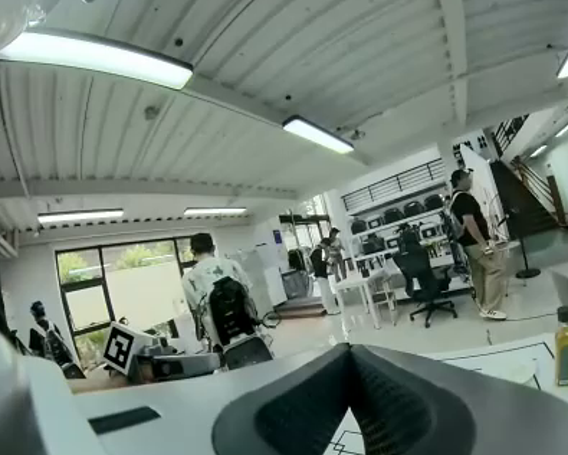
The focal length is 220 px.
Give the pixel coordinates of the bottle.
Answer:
(562, 346)

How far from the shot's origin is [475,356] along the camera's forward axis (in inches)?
19.30

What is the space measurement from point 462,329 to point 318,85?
3345 millimetres

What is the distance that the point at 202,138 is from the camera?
2.78 m

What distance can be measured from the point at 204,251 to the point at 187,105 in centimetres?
150.7

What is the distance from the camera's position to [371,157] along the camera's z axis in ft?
14.15

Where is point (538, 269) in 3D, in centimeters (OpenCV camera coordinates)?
(423.7, 70.4, 205.6)

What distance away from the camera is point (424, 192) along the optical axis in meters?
3.30

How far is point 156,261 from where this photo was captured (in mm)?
5016

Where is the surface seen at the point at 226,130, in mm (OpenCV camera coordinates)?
(-765, -1220, 2738)

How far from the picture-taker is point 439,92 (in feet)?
7.78

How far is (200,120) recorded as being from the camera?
243.1 cm

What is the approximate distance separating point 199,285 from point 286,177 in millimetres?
3369

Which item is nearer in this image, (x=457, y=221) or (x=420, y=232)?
(x=457, y=221)

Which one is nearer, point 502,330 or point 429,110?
point 502,330

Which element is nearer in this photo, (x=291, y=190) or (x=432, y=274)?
(x=432, y=274)

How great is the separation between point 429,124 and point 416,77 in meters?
1.58

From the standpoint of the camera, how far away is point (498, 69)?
1.69 m
